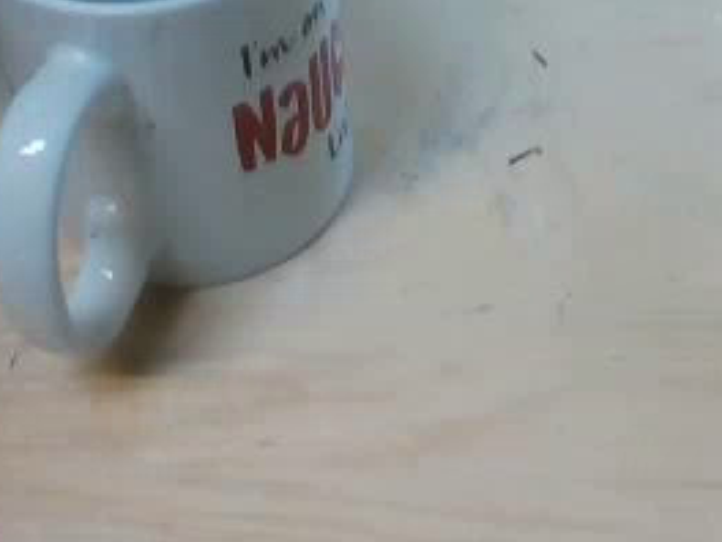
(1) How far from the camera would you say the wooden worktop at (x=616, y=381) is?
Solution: About 39.5 centimetres from the camera.
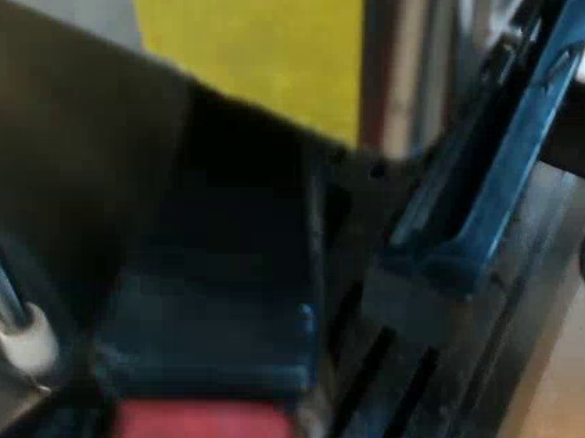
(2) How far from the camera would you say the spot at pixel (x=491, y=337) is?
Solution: About 26.2 centimetres from the camera.
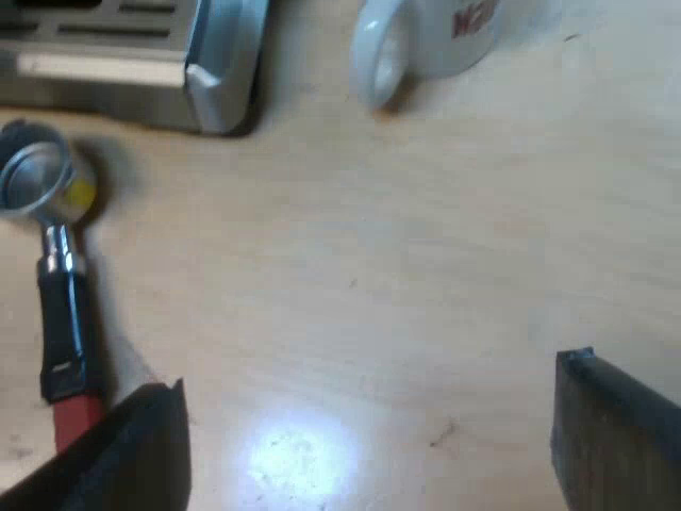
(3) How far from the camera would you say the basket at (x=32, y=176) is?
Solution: About 37.9 centimetres from the camera.
